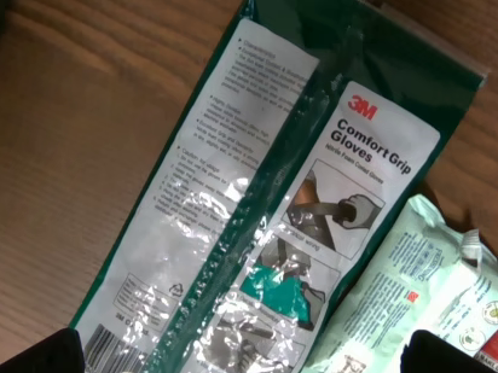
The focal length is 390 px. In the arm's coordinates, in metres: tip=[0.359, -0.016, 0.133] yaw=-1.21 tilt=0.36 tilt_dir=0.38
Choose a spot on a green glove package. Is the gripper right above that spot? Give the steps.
Green glove package: pixel (329, 103)
Going straight down, the gripper lands at: (240, 250)
Offset right in the picture ≈ 0.047 m
Offset up in the picture ≈ 0.082 m
Picture right, in the arm's axes = (cos(yaw), sin(yaw)) = (cos(-1.21), sin(-1.21)) = (0.353, -0.936)
Picture up, in the arm's axes = (-sin(yaw), cos(yaw)) = (0.936, 0.353)
Move = offset right × picture right + offset up × picture up = 0.047 × (0.353, -0.936) + 0.082 × (0.936, 0.353) = (0.093, -0.015) m
New position = tip + move = (0.359, -0.016) + (0.093, -0.015) = (0.452, -0.031) m
Distance to move = √(0.093² + (-0.015)²) = 0.094 m
Lined up (within 0.02 m)? 0.094 ≥ 0.02, so no
